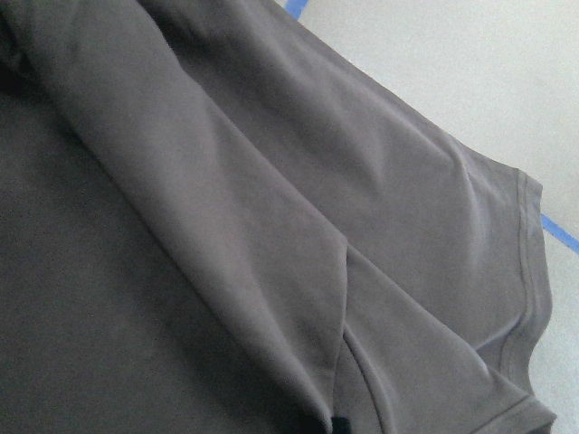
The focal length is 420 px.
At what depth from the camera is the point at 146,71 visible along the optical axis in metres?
0.16

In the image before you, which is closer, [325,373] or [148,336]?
[148,336]

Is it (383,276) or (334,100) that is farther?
(334,100)

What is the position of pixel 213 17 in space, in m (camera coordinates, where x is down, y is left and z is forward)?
(-0.090, 0.035, 0.191)

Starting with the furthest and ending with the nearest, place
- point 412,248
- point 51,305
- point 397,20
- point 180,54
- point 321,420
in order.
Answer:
point 397,20
point 412,248
point 180,54
point 321,420
point 51,305

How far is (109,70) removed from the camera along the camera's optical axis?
0.506ft

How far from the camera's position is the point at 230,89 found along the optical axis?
0.19 meters

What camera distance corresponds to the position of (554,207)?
0.946 feet

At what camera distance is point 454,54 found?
0.28 metres

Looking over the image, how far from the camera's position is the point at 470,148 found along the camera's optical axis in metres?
0.26

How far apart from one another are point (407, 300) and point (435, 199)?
0.212 feet

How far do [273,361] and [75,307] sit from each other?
72 millimetres

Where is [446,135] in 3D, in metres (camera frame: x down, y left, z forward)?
(-0.049, -0.094, 0.253)

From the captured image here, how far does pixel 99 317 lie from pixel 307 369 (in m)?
0.08

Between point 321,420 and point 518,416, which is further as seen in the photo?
point 518,416

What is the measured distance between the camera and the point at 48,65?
14.8 cm

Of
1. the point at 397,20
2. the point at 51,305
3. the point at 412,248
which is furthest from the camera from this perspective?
the point at 397,20

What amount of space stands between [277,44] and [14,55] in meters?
0.11

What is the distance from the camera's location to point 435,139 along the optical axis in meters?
0.25

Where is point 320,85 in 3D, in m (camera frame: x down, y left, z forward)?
(-0.067, -0.016, 0.217)

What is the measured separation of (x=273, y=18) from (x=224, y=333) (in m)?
0.16

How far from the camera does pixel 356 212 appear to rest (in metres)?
0.20

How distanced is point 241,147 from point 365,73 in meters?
0.10
